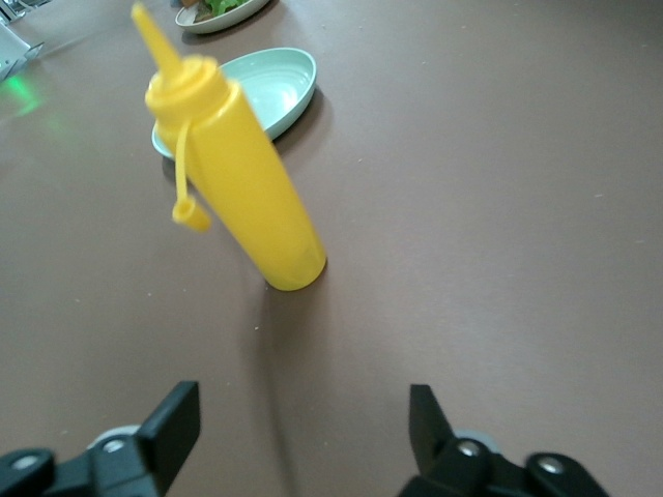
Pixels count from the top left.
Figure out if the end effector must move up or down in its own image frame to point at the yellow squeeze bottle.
up
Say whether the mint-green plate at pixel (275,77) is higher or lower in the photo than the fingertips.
Higher
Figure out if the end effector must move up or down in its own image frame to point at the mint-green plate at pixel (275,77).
up
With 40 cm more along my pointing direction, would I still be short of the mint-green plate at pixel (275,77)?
Nope
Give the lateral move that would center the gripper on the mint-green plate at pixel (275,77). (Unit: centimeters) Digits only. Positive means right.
-5.6
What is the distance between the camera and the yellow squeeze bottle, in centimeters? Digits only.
17.4
